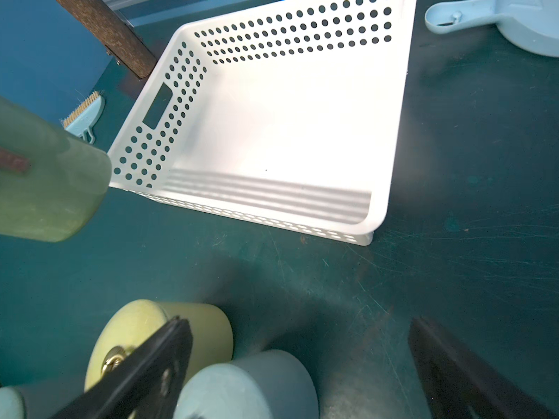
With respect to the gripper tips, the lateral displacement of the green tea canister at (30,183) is 17cm left.
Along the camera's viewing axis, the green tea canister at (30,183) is 15cm out.
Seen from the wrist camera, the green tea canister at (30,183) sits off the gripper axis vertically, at 3cm up.
